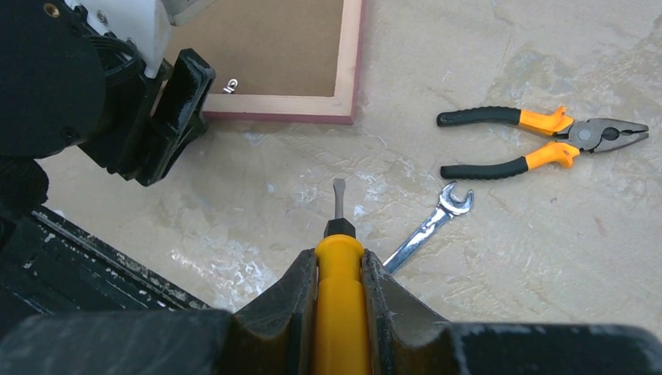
Any idea how far pixel (128, 91) is from pixel (598, 109)? (in cm)
31.4cm

Work out how far pixel (128, 91) is from the camera's viewpoint. (in cm)
20.3cm

What depth would a depth sensor at the camera report for pixel (319, 204)? (in cm)
29.5cm

